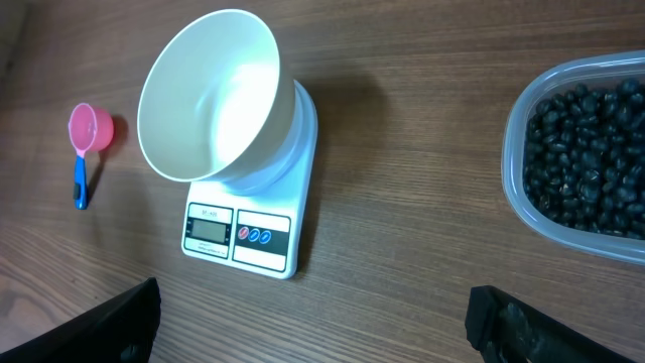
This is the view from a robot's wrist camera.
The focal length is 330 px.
After spinning the image half a turn, is the bowl seen at (601, 71) on the left-hand side?
yes
Moving sideways at a steady speed, the display would exit the picture slowest by heading which way, left or right?
right
